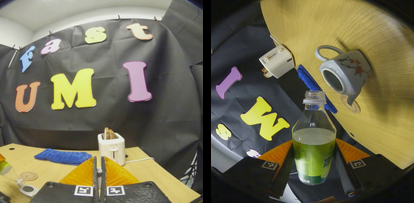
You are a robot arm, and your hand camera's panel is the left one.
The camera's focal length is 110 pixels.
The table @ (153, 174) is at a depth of 0.306 meters.
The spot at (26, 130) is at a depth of 0.756 meters.
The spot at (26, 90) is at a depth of 0.845 meters.
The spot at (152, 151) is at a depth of 0.584 meters.
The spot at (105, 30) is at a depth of 0.846 meters.
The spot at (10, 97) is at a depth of 0.856 meters.
